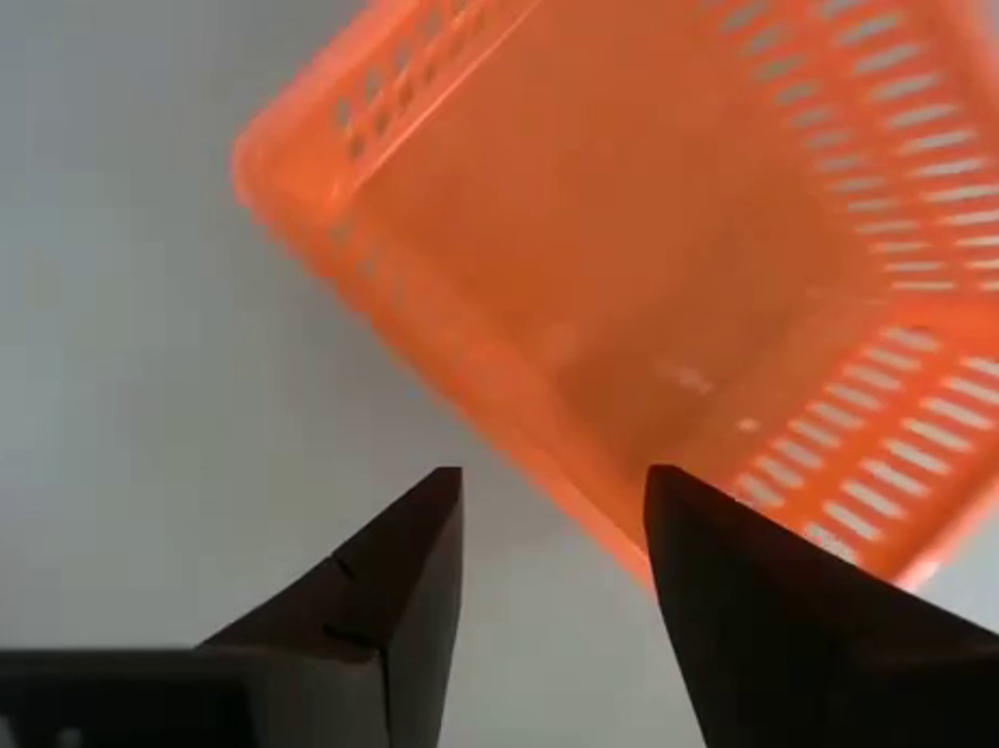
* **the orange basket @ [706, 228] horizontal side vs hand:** right
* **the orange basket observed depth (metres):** 0.19
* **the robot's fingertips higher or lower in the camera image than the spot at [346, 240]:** lower
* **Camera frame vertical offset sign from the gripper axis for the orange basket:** up
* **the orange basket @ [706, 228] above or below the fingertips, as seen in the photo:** above
